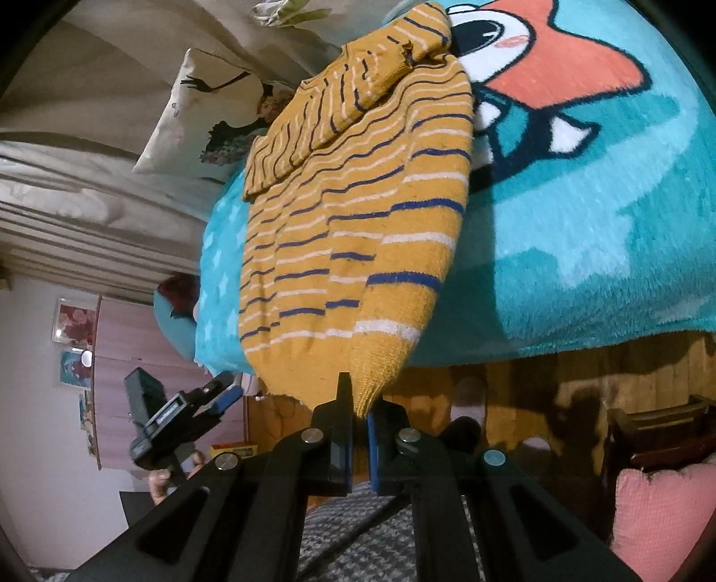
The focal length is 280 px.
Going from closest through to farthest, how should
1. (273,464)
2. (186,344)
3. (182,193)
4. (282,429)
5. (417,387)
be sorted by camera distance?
(273,464) → (182,193) → (417,387) → (186,344) → (282,429)

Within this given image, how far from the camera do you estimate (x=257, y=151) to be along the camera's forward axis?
1.371 ft

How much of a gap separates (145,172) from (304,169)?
1.697ft

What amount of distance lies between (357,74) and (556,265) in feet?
1.06

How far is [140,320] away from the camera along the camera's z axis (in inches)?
60.83

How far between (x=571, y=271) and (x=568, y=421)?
77.4cm

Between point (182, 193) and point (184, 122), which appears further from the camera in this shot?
point (182, 193)

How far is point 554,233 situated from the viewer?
0.12 m

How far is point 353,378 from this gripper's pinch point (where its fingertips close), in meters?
0.02

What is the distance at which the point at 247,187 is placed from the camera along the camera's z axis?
42.8 centimetres

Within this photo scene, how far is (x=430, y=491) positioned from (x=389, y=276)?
0.10 m

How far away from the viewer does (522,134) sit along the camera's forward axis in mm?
136

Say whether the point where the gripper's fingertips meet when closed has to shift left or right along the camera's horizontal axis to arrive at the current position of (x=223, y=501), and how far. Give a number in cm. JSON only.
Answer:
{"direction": "left", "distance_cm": 3.3}

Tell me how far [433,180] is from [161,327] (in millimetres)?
1678

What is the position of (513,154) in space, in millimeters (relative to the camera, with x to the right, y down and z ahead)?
(107, -103, 141)

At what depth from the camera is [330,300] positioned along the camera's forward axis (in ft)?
0.70

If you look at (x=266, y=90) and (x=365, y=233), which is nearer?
(x=365, y=233)

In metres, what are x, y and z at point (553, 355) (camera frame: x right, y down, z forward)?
(0.596, 0.143, 0.655)

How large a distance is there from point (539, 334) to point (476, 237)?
7.4cm

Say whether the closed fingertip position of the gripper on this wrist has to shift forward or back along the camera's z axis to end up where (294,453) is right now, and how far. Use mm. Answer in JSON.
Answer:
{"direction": "back", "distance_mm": 59}

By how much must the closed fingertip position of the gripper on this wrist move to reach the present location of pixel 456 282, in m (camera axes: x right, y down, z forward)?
(0.064, -0.053, 0.035)

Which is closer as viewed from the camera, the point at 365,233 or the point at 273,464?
the point at 273,464

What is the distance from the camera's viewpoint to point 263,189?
0.40 metres

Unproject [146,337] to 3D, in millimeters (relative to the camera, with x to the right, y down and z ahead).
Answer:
(-1483, 213, 1548)

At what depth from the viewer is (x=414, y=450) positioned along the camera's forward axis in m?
0.07

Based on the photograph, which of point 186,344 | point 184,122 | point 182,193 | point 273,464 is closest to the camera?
point 273,464

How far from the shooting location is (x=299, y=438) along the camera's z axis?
3.05 inches
